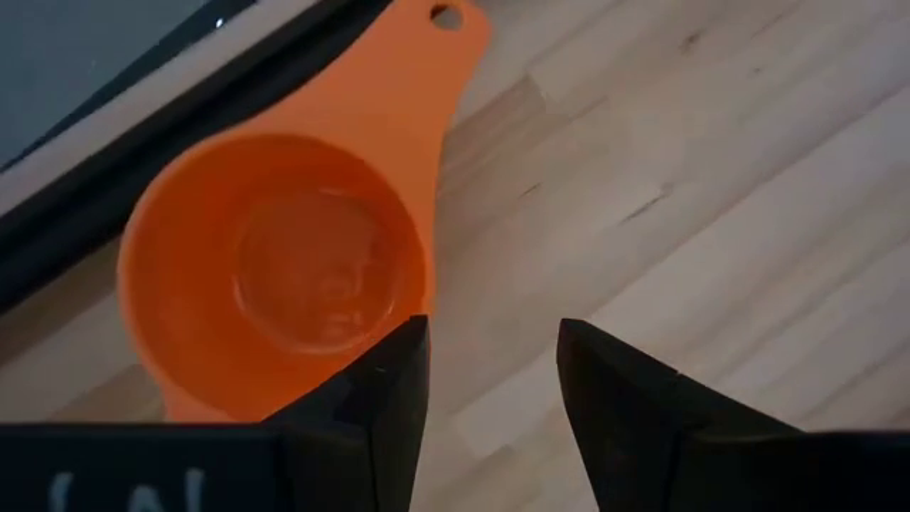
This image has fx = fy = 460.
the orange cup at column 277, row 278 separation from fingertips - 9.7 cm
